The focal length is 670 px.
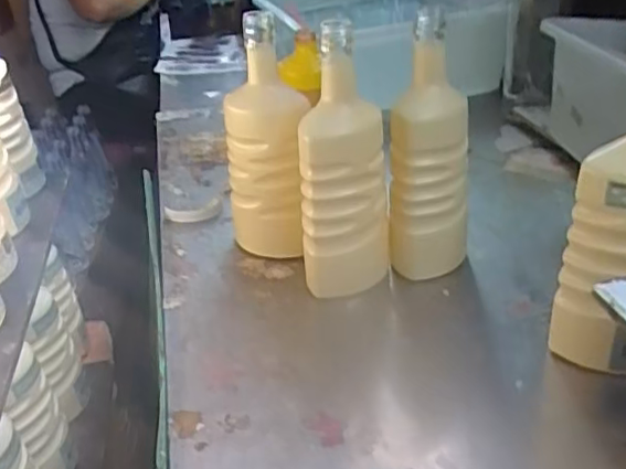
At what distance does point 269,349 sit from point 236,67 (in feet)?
2.63

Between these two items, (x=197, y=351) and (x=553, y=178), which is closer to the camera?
(x=197, y=351)

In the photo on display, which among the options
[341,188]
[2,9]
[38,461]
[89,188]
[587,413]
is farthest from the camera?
[2,9]

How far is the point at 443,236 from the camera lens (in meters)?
0.67

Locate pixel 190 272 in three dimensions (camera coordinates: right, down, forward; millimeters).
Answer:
(-132, 40, 716)

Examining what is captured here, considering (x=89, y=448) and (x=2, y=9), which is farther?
(x=2, y=9)

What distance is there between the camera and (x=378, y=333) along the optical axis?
624mm

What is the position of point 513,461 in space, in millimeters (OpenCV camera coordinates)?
(143, 163, 489)

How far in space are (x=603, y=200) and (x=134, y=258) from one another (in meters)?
1.11

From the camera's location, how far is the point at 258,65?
2.104ft

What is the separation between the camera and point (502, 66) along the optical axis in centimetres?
116.8

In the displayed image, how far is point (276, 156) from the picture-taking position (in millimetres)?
674

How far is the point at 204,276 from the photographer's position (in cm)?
71.3

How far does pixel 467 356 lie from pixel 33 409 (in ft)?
1.57

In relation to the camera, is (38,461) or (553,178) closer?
(38,461)

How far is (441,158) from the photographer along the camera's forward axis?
63.4 cm

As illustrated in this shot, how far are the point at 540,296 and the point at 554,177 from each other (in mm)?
276

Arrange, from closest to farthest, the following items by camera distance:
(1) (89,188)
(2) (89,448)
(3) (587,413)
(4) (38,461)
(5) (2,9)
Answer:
(3) (587,413) < (4) (38,461) < (2) (89,448) < (1) (89,188) < (5) (2,9)

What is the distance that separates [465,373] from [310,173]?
0.714ft

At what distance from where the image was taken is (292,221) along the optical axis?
0.73 metres

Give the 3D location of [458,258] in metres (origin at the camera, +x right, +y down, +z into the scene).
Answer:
(0.149, 0.025, 0.702)

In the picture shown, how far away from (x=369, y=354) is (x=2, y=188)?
1.443 ft

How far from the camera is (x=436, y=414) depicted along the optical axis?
0.53m
